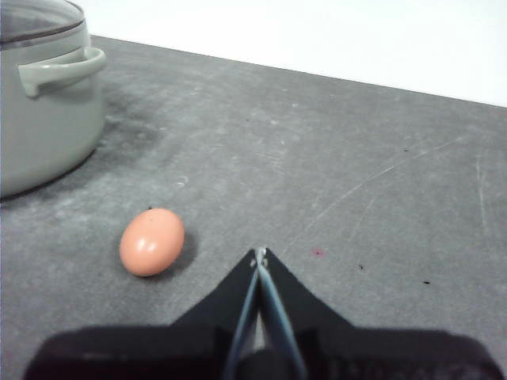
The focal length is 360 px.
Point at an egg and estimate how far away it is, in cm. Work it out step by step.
Position in the image: (153, 241)
Opposite edges: (131, 273), (172, 212)
Apparent size = √((172 - 131)² + (273 - 212)²) = 73 px
True size ≈ 5.3 cm
Distance from the camera = focal length × true size / apparent size = 360 × 5.3 / 73 = 26.1 cm
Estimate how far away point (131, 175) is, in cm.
37.3
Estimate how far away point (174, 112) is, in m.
0.514
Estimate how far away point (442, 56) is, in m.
0.669
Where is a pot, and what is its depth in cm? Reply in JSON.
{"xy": [43, 103], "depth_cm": 28.6}
